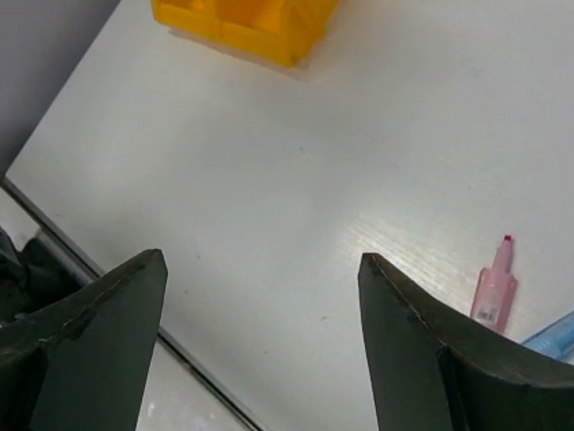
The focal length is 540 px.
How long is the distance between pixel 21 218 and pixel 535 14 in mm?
667

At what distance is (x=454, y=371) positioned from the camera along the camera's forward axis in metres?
0.072

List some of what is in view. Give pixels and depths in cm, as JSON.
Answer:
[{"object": "tray", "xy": [241, 21], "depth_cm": 63.9}]

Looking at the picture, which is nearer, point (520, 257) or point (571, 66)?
point (520, 257)

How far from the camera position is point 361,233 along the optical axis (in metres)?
0.504

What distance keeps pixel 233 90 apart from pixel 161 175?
0.435ft

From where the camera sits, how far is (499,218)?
45.2 centimetres

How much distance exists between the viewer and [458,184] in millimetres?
477

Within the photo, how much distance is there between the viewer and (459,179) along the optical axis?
1.566 feet

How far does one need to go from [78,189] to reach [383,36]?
43.3 centimetres

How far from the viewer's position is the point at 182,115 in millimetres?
659

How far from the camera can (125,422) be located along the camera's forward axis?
117mm

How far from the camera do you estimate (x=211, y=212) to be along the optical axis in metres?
0.592

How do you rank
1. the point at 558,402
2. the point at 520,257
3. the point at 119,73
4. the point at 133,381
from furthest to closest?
the point at 119,73 → the point at 520,257 → the point at 133,381 → the point at 558,402

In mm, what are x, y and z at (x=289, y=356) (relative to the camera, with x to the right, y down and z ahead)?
(2, 129, 500)

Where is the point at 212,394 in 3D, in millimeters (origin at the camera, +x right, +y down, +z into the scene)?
(-71, 171, 517)

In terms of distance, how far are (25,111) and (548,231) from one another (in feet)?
2.429

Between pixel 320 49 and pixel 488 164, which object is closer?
pixel 488 164
